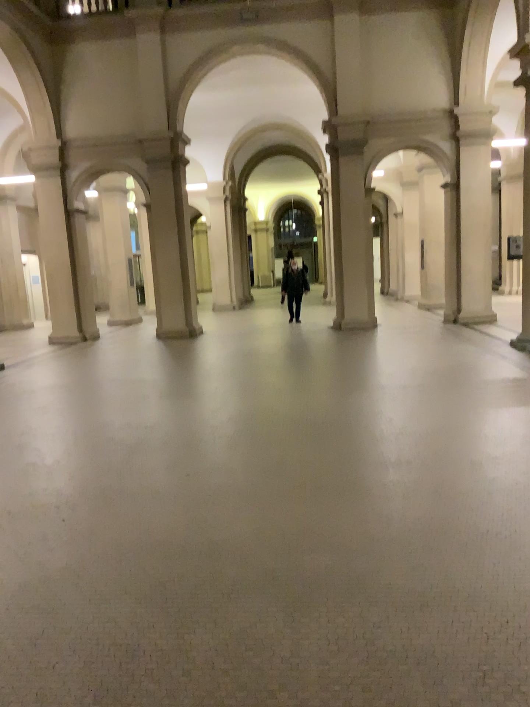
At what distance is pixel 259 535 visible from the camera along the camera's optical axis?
137 inches

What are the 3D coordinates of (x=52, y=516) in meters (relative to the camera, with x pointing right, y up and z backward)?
(-1.42, -1.15, -3.94)

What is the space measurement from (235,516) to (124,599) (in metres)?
1.01

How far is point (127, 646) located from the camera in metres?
2.53

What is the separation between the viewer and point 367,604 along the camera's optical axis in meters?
2.75

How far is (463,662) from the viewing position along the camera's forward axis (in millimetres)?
2312

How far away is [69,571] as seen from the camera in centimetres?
321

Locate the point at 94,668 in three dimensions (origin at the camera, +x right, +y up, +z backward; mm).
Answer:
(-691, -1312, -2389)

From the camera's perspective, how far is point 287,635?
2.55 m

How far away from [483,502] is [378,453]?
3.79 ft

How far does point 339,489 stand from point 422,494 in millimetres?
565

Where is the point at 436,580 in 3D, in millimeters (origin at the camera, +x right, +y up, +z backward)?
(857, -1165, -2922)

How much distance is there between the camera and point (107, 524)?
376 cm

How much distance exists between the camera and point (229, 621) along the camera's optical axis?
2680 millimetres

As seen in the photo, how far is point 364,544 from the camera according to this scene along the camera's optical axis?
3.31 metres
